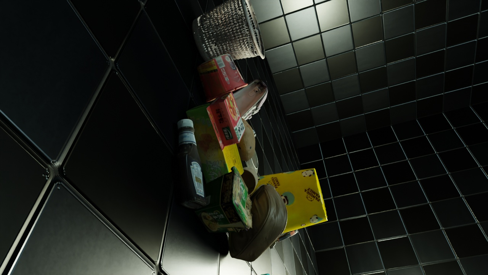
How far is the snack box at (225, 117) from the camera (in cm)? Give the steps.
Edges: (218, 97), (236, 144)
Real span: about 12.5 cm
Span in the image = sqrt((236 - 218)^2 + (144 - 97)^2) = 50 px
Focal length: about 350 px
Depth = focal length * real span / span in the image = 350 * 12.5 / 50 = 87.5 cm
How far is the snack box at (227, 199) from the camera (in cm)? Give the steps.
Edges: (233, 166), (232, 231)
Real span: about 14.9 cm
Span in the image = sqrt((233 - 232)^2 + (231 - 166)^2) = 65 px
Depth = focal length * real span / span in the image = 350 * 14.9 / 65 = 80.2 cm
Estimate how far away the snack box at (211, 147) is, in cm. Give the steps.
Edges: (204, 104), (223, 174)
Real span: about 19.5 cm
Span in the image = sqrt((223 - 204)^2 + (174 - 104)^2) = 73 px
Depth = focal length * real span / span in the image = 350 * 19.5 / 73 = 93.5 cm
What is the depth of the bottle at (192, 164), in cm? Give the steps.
Edges: (178, 120), (195, 209)
Real span: about 19.5 cm
Span in the image = sqrt((195 - 178)^2 + (209 - 120)^2) = 91 px
Depth = focal length * real span / span in the image = 350 * 19.5 / 91 = 75.0 cm
